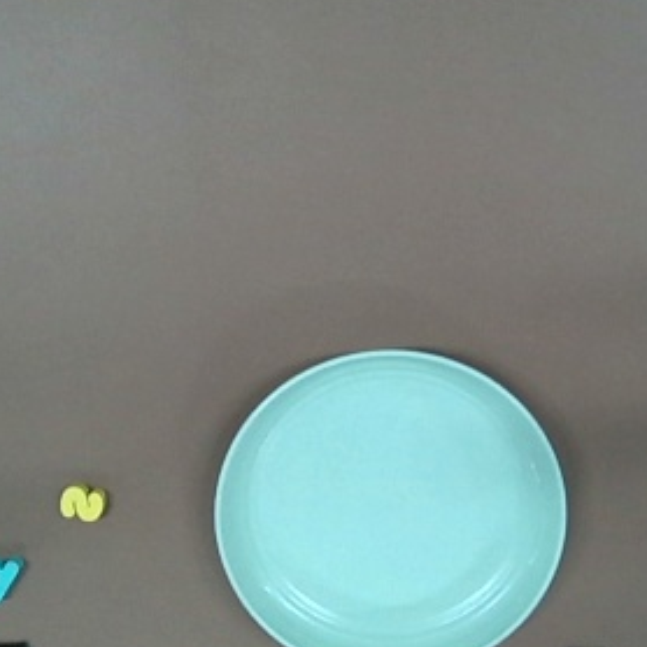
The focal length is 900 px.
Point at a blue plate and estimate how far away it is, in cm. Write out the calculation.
Pixel: (389, 489)
Opposite edges: (217, 514), (564, 514)
Apparent size = 564 - 217 = 347 px
Real size ≈ 19.7 cm
Distance from the camera = focal length · real size / apparent size = 900 · 19.7 / 347 = 51.1 cm
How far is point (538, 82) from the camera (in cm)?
47.9
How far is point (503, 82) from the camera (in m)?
0.479
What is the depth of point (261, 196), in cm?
49.3
